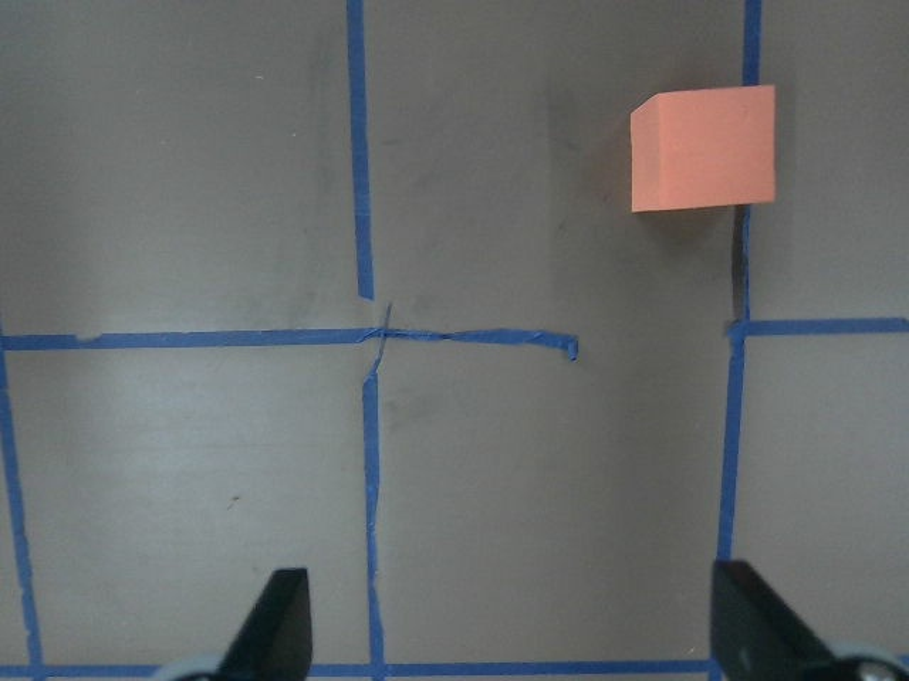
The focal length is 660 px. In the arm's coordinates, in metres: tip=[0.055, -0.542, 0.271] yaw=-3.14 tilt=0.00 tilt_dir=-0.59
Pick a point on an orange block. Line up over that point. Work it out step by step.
Orange block: pixel (702, 142)
Where the gripper would land: (480, 389)
Error right in the image ≈ 0.116 m
Error up in the image ≈ 0.142 m
Image right, in the arm's axes = (cos(yaw), sin(yaw)) = (cos(-3.14), sin(-3.14)) = (-1.000, -0.002)
Image up, in the arm's axes = (-sin(yaw), cos(yaw)) = (0.002, -1.000)
Move = error right · image right + error up · image up = 0.116 · (-1.000, -0.002) + 0.142 · (0.002, -1.000) = (-0.116, -0.142) m
New position = tip + move = (0.055, -0.542) + (-0.116, -0.142) = (-0.061, -0.684) m
Distance to move = √((-0.116)² + (-0.142)²) = 0.183 m
Lined up already (within 0.02 m)? 0.183 ≥ 0.02, so no
